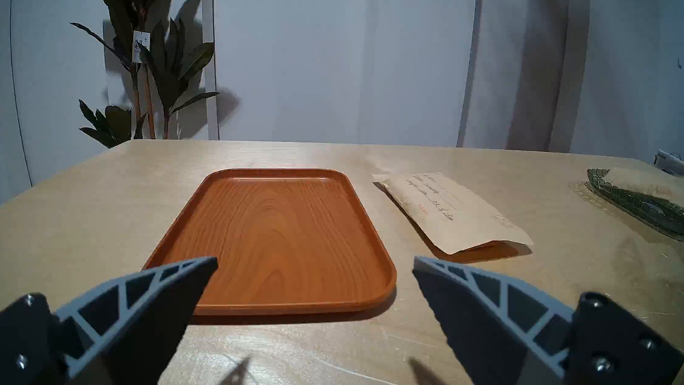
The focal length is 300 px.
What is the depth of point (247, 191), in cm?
33.8
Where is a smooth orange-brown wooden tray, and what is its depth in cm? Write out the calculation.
Position in the image: (291, 235)
Endpoints: (159, 243), (380, 240)
Size in pixels = √((380 - 159)² + (243 - 240)²) = 221 px
True size ≈ 17.3 cm
Distance = focal length × true size / size in pixels = 300 × 17.3 / 221 = 23.5 cm
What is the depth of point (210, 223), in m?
0.267
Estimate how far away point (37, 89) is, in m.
1.466
